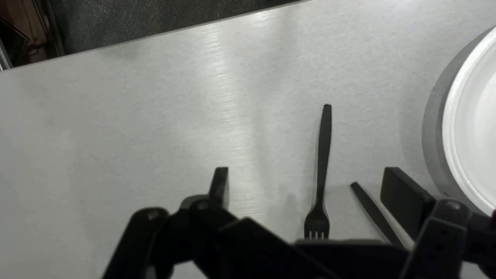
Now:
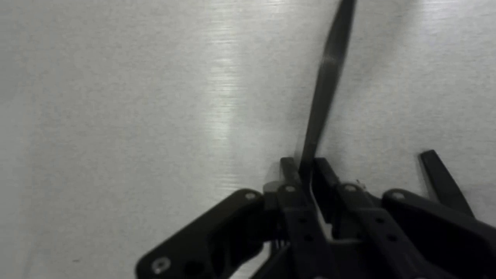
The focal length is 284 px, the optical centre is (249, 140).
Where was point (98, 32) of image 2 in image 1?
[165, 141]
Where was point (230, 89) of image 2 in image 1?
[243, 163]
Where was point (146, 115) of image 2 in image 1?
[198, 182]
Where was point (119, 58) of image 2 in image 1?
[179, 153]
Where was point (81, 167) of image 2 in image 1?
hidden
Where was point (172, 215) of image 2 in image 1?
hidden
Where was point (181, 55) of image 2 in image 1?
[213, 148]
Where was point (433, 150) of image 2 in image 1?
[356, 182]
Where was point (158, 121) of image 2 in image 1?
[206, 185]
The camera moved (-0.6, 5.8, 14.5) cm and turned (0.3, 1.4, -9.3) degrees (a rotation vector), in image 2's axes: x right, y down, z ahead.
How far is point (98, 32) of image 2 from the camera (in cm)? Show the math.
Same point in image 1: (165, 141)
Lens distortion: small
With the camera's turn undone = (165, 141) rotated by (-0.3, -1.4, 9.3) degrees = (158, 128)
Disparity in y = 128 - 32 = 96 px
Pixels from centre = 128 - 140 = -12 px
Depth = (focal length * move down - pixels from centre * move ahead) / disparity = (284 * 5.8 - (-12) * 14.5) / 96 = (1647.2 - (-174)) / 96 = 1821.2 / 96 = 19.0 cm
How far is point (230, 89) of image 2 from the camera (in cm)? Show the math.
Same point in image 1: (243, 163)
Lens distortion: small
With the camera's turn undone = (243, 163) rotated by (-0.3, -1.4, 9.3) degrees = (232, 163)
Disparity in y = 163 - 89 = 74 px
Pixels from centre = 163 - 140 = 23 px
Depth = (focal length * move down - pixels from centre * move ahead) / disparity = (284 * 5.8 - 23 * 14.5) / 74 = (1647.2 - 333.5) / 74 = 1313.7 / 74 = 17.8 cm
